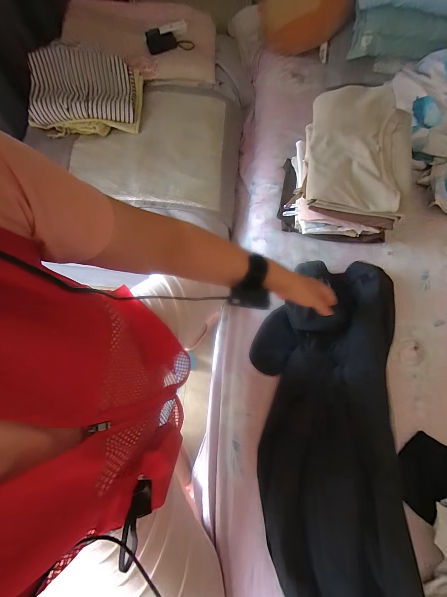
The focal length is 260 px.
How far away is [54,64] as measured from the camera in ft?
2.84

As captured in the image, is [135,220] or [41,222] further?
[135,220]

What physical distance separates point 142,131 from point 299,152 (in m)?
0.56

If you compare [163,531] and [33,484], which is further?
[163,531]

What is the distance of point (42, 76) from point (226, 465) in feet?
4.29

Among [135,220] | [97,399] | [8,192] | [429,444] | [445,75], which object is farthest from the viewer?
[445,75]

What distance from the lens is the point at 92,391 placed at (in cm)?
29.4

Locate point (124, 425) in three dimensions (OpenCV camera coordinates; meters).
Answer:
(-0.129, 0.166, 0.334)

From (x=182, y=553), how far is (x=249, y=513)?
14.4cm

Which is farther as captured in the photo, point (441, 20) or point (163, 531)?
point (441, 20)

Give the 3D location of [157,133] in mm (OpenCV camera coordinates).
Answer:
(-228, -574, 891)

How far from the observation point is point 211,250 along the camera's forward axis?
40.8 centimetres

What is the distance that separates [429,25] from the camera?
30.38 inches

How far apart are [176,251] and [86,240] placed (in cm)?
14.2

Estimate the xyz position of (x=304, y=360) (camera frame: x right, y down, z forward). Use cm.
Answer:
(18.5, 14.1, 58.3)

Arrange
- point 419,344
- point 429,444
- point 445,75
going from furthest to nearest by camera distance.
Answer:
point 445,75 > point 419,344 > point 429,444

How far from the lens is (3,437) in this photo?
205 mm

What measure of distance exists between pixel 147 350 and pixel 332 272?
52.8 centimetres

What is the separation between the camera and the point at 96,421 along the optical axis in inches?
11.52

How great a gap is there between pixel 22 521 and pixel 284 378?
0.49 m

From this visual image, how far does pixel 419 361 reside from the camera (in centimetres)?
61.2

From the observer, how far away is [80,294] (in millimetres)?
284

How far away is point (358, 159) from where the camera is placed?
0.56m
